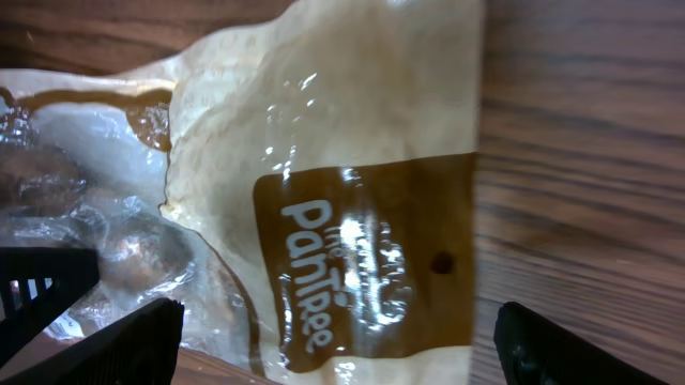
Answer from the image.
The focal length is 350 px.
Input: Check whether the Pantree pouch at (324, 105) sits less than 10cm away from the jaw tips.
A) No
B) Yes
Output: B) Yes
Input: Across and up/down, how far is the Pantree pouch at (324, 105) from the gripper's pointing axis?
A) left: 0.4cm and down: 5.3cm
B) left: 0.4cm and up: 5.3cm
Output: B) left: 0.4cm and up: 5.3cm
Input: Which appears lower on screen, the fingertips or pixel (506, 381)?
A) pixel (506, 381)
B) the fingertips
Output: A) pixel (506, 381)
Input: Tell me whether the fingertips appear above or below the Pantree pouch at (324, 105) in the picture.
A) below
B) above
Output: A) below
